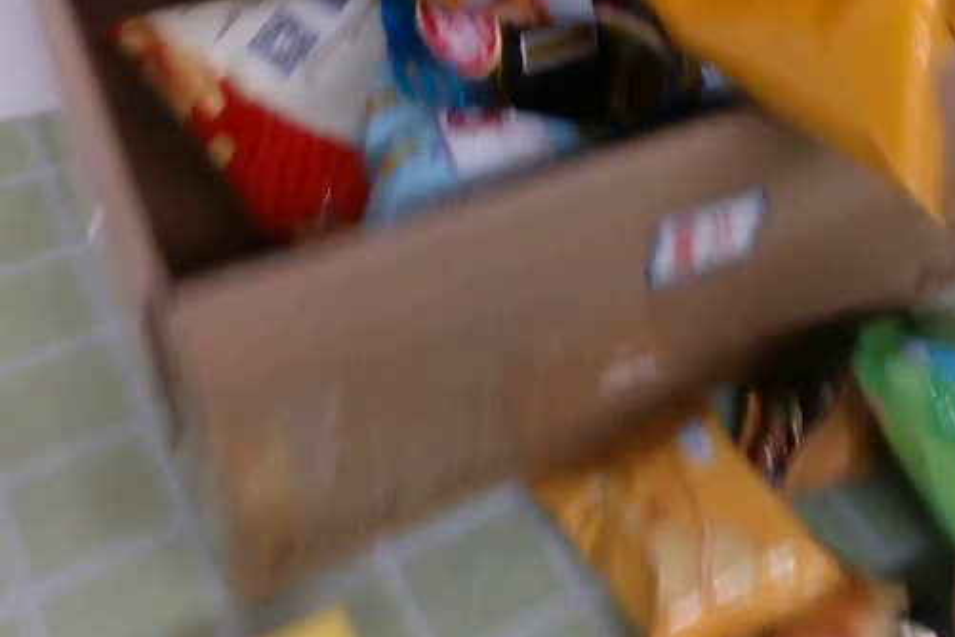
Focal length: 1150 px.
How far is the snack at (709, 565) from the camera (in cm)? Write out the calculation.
Real size ≈ 6.8 cm
Opposite edges: (637, 448), (749, 631)
Size in the image = √((749 − 637)² + (631 − 448)²) = 215 px
Distance from the camera = focal length × real size ÷ size in the image = 1150 × 6.8 ÷ 215 = 36.4 cm
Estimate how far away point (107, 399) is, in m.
0.408
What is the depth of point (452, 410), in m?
0.330
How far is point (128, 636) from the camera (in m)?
0.355
